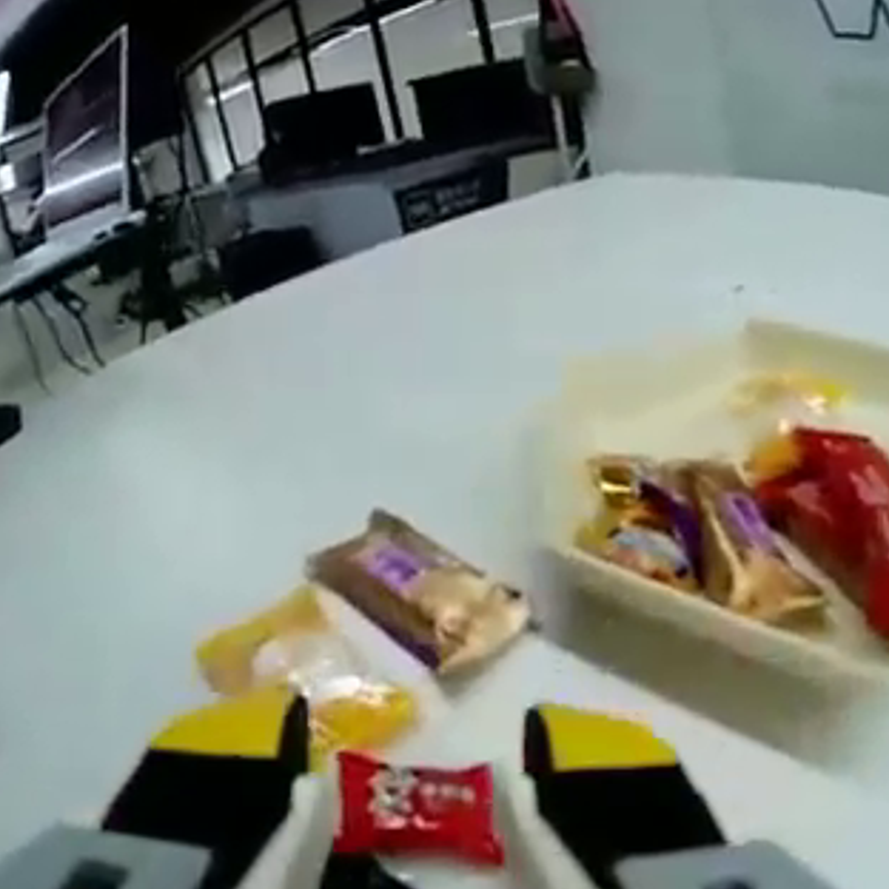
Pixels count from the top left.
Input: Moving sideways, through which edge could the cream hexagonal tray seen at (659, 403) leave the frame only after the longer trip: left or right?
Output: Left.
Input: If they were matching objects, which would take up more pixels in this wrist-camera shot, the small red packet seen at (400, 810) or the brown packet seen at (445, 611)?
Output: The small red packet.
Input: To keep the part of the cream hexagonal tray seen at (659, 403) in view, which half of the photo should you cover, the left or right?
Output: Left.
